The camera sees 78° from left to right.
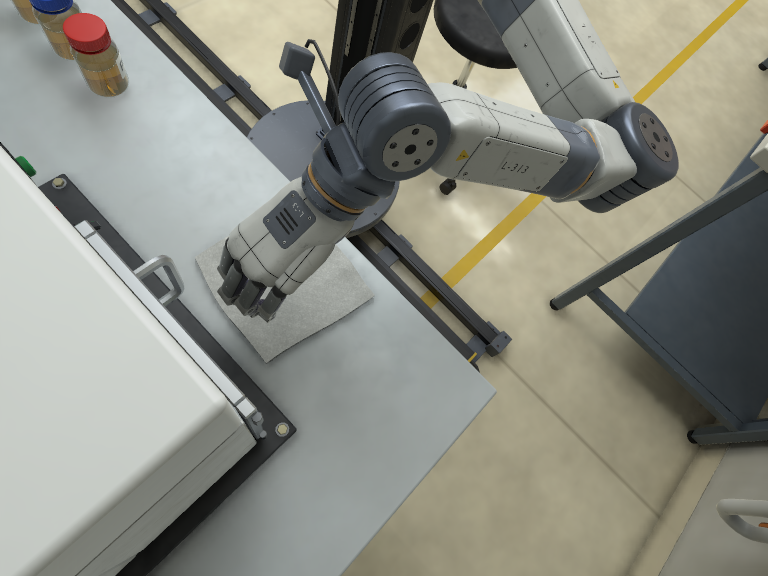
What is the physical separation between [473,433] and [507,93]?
138.0 cm

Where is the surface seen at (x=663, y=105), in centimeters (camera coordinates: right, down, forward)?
(126.4, -82.5, 215.5)

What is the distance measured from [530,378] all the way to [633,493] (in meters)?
0.461

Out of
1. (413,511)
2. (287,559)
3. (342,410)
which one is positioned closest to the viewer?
(287,559)

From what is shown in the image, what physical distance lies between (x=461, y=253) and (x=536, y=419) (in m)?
0.595

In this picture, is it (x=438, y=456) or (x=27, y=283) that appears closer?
(x=27, y=283)

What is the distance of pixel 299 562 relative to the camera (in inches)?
19.25

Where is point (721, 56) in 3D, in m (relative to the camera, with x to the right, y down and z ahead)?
(1.684, -1.155, 2.378)

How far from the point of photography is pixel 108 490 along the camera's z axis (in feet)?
0.648

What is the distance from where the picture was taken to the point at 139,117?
0.632 metres

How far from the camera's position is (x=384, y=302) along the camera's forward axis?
61.1 cm

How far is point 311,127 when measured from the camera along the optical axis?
139.9cm

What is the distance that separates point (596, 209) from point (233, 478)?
0.501 meters

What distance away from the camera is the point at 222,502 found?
1.604 ft

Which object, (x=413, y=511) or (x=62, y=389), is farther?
(x=413, y=511)

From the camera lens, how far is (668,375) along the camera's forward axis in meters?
1.654

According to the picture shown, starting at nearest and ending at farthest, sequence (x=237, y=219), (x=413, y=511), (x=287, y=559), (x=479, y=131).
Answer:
1. (x=479, y=131)
2. (x=287, y=559)
3. (x=237, y=219)
4. (x=413, y=511)

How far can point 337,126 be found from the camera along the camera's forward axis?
15.03 inches

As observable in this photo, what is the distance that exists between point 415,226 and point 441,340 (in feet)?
3.564

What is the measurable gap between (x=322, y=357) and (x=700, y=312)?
1.452 metres

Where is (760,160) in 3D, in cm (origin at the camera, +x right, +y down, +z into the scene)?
(70.9, -24.0, 89.7)

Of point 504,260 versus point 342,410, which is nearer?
point 342,410

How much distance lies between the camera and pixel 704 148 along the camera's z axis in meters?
2.109
